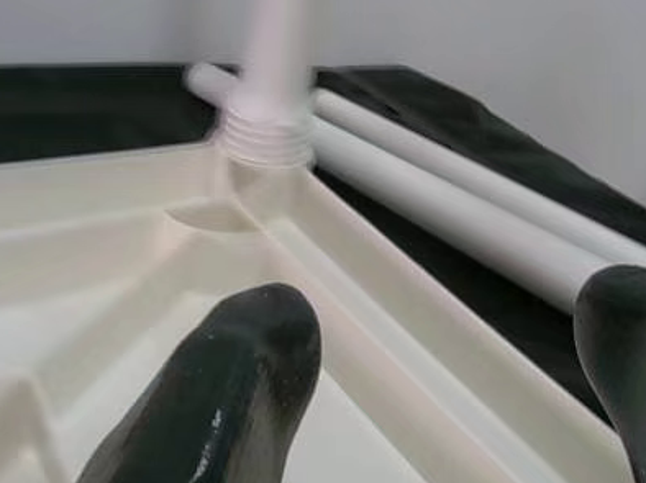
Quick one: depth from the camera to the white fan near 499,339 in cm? This image doesn't seem to have a white fan in it.
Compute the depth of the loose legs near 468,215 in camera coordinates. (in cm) 37.6 cm
